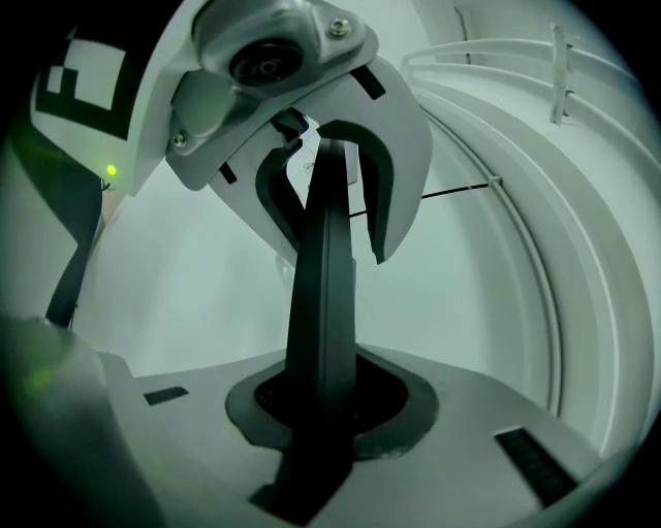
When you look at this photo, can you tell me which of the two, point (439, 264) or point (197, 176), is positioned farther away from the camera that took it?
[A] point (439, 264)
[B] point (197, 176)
A

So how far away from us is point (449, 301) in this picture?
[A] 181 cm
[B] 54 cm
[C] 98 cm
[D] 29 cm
B

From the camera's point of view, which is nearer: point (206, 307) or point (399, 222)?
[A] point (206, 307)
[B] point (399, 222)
B

